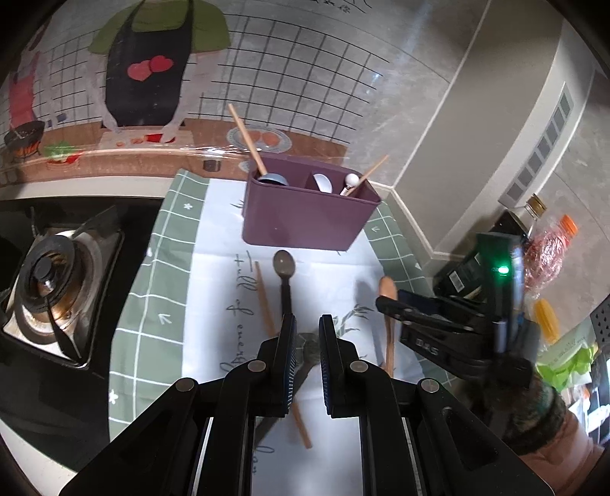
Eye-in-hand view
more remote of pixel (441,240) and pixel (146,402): pixel (441,240)
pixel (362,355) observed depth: 27 cm
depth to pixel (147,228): 28 cm
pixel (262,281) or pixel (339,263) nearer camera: pixel (262,281)
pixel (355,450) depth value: 19 cm
